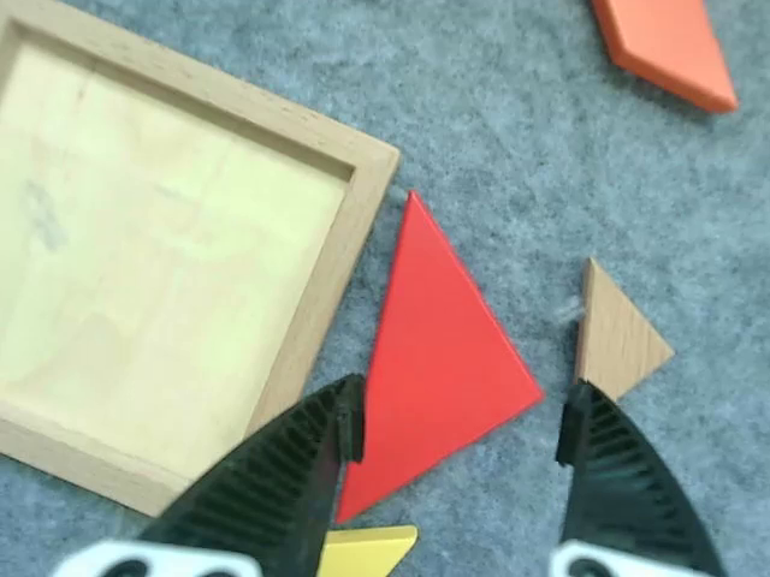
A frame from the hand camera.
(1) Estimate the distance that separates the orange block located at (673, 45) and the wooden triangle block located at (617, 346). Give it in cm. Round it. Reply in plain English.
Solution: Taking depth into account, the orange block located at (673, 45) and the wooden triangle block located at (617, 346) are 8 centimetres apart.
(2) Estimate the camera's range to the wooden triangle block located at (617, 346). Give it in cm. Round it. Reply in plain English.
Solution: The wooden triangle block located at (617, 346) appears at a camera distance of 15 centimetres.
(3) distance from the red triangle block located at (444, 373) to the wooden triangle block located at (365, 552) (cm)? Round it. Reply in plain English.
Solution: The actual distance between the red triangle block located at (444, 373) and the wooden triangle block located at (365, 552) is close to 5 centimetres.
